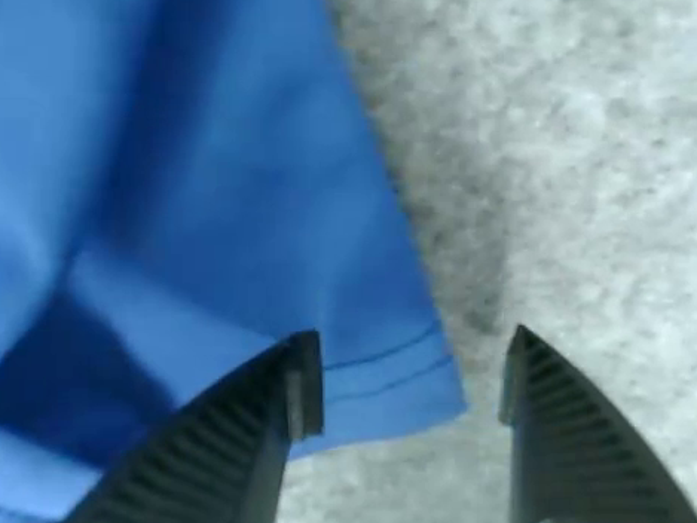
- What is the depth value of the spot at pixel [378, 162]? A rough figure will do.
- 115 mm.
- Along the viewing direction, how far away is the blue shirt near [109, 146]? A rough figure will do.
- 112 mm.
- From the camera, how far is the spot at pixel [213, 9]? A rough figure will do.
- 104 mm.
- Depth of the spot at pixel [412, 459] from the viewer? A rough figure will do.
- 145 mm.
